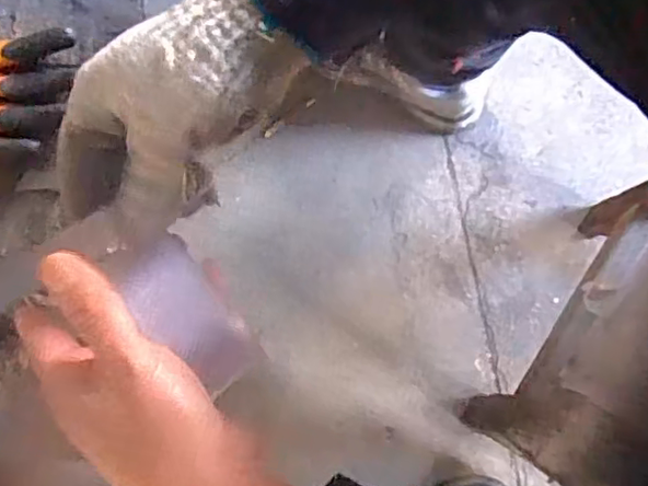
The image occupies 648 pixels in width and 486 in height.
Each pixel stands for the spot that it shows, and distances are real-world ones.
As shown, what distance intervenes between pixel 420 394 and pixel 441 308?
10.1cm

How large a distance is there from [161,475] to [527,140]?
690 mm

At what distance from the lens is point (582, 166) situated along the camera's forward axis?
0.817 m

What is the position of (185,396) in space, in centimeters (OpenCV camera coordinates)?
(-5.3, 5.9, 25.2)

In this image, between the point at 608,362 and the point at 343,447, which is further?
the point at 343,447

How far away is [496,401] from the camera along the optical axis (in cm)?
67.5

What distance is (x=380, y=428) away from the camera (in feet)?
2.470

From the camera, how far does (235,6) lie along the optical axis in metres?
0.261

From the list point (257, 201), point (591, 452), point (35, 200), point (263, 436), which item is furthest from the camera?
point (257, 201)

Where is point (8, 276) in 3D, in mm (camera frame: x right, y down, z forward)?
(-245, 26, 492)

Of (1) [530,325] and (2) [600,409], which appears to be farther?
(1) [530,325]

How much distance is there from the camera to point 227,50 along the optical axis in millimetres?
262

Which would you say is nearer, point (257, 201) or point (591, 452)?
point (591, 452)

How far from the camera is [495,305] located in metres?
0.787

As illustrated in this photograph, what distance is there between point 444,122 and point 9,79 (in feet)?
1.624

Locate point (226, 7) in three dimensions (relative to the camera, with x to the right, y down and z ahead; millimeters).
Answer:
(-40, -97, 261)

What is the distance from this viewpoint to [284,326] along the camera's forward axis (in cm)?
74.8

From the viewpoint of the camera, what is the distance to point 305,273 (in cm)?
76.7

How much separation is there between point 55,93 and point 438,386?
52.0 centimetres

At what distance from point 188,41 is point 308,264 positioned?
525mm

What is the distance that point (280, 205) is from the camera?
2.623ft

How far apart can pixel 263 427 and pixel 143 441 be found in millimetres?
490

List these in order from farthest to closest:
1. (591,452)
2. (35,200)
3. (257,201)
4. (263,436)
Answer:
1. (257,201)
2. (263,436)
3. (35,200)
4. (591,452)
